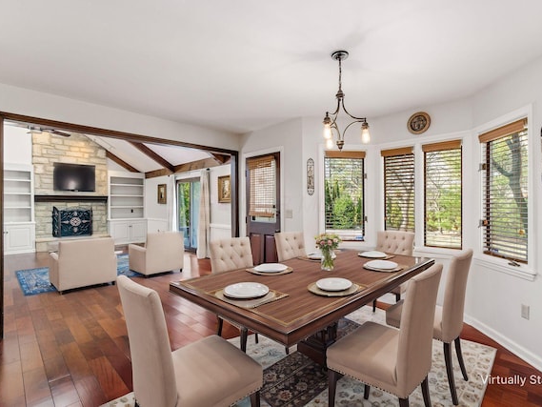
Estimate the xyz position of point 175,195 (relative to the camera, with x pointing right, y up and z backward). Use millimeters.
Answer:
(-2728, 217, -8495)

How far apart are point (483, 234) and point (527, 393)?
1586mm

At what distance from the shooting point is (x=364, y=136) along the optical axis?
8.21 ft

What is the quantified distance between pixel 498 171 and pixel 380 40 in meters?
1.94

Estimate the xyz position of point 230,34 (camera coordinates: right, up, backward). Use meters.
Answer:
(-0.29, 1.23, -2.14)

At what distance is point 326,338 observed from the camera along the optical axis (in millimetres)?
2373

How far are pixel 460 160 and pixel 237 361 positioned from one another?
3319 mm

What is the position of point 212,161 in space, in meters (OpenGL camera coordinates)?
(-1.32, 0.96, -6.74)

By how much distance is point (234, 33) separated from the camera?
83.7 inches

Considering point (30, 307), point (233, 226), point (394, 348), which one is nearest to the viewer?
point (394, 348)

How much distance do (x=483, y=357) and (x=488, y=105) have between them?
2.48 m

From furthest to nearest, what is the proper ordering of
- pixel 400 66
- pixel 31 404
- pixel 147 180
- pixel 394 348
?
pixel 147 180 > pixel 400 66 > pixel 31 404 > pixel 394 348

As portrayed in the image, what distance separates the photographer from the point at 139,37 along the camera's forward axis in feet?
7.20

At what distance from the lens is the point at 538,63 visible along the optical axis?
92.6 inches

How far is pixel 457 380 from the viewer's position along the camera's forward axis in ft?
6.96

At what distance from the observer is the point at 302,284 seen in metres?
2.02

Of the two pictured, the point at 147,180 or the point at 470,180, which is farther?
the point at 147,180

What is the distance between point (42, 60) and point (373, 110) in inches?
139

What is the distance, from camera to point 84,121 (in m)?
3.61

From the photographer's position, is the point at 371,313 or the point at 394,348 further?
the point at 371,313

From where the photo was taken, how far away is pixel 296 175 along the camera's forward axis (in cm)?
421

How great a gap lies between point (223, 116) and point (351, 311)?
131 inches
